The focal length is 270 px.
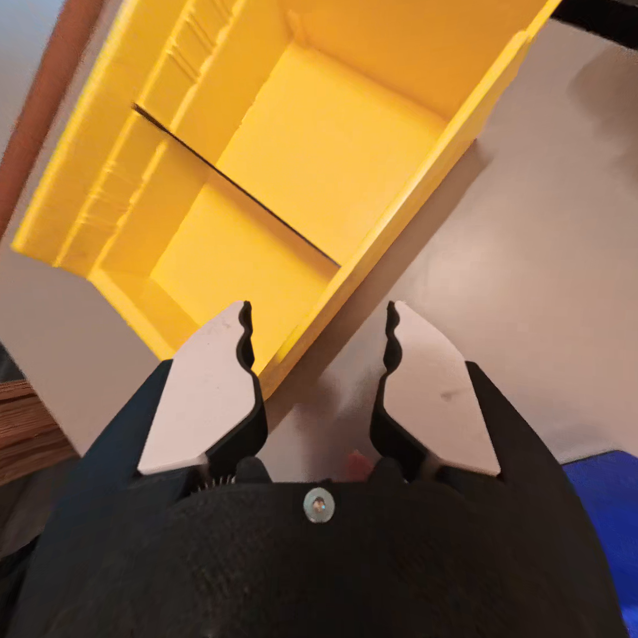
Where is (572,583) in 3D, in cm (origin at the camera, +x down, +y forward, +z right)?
(4.4, 4.4, 4.2)

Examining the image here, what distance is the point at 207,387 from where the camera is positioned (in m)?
0.079

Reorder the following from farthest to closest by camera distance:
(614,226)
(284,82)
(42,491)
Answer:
(42,491) → (284,82) → (614,226)

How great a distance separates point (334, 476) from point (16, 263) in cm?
49.5

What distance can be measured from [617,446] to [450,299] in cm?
13.5

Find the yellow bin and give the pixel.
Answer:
(449,162)

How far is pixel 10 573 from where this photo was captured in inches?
14.02

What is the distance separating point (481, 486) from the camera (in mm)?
57

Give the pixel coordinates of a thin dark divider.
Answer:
(238, 186)

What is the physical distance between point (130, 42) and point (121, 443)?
24.2cm

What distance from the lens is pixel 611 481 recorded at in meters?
0.167

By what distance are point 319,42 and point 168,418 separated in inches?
11.70

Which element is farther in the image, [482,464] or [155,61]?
[155,61]

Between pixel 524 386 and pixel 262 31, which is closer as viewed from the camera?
pixel 524 386

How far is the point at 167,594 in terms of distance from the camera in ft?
0.131

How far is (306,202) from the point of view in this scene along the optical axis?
23.5 centimetres

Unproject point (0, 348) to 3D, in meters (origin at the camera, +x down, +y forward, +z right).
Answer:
(0.180, 1.624, -1.932)

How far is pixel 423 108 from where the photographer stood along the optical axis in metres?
0.203

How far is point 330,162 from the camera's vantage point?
9.00 inches
